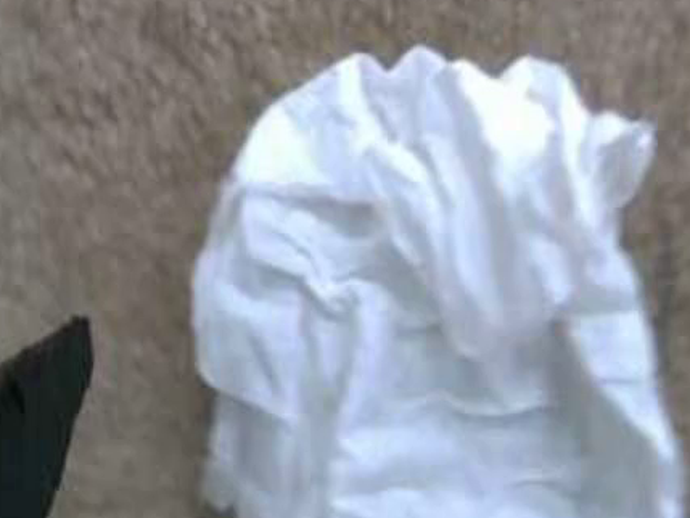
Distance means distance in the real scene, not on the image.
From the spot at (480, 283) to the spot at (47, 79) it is 0.085 m.
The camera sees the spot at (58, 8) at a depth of 0.151 m.
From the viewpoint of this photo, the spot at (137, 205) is 0.147 m away.
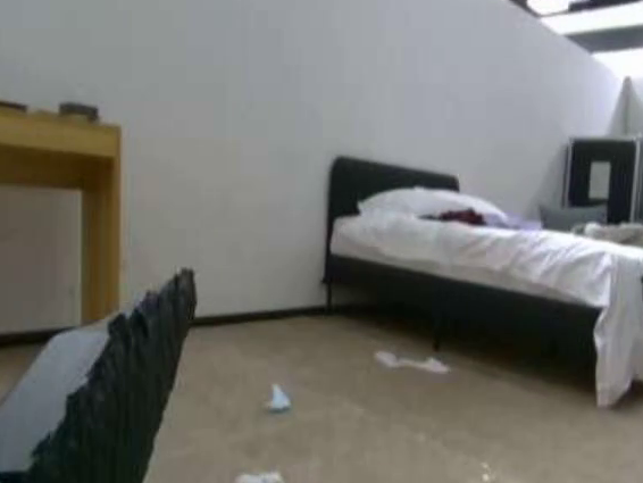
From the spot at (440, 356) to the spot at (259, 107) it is 1.555 m.
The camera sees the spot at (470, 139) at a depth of 4.809 m.
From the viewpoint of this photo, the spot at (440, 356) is 2.966 m away.
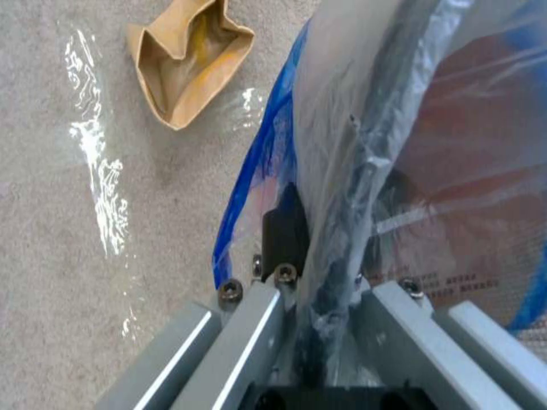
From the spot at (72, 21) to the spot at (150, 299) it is 0.291 m.
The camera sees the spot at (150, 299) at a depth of 0.395 m.
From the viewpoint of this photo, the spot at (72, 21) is 0.350 m away.
